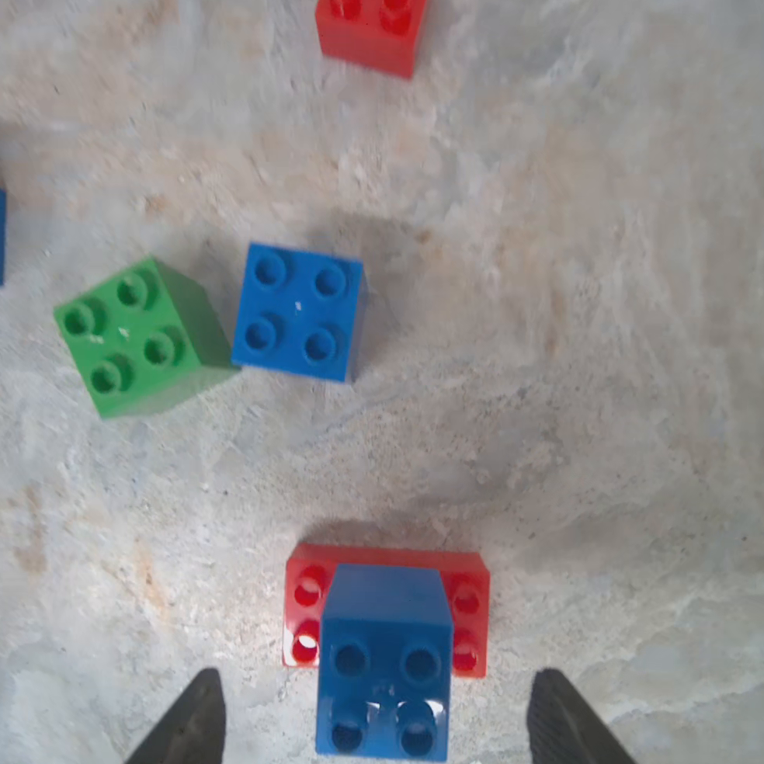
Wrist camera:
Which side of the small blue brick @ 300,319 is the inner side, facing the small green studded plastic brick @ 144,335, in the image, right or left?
left

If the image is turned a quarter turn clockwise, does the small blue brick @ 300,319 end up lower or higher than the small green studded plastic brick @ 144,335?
lower

